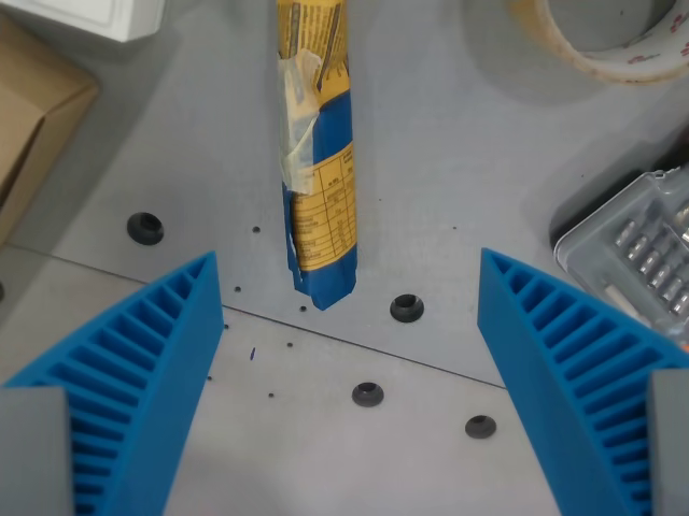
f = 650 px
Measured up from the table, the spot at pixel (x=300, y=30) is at four centimetres.
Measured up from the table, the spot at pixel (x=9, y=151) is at six centimetres.
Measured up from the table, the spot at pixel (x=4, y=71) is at five centimetres.
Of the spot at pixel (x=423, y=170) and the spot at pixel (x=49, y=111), the spot at pixel (x=49, y=111) is higher.
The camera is thirty centimetres above the table.
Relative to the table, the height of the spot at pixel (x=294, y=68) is three centimetres.
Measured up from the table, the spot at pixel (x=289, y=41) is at three centimetres.
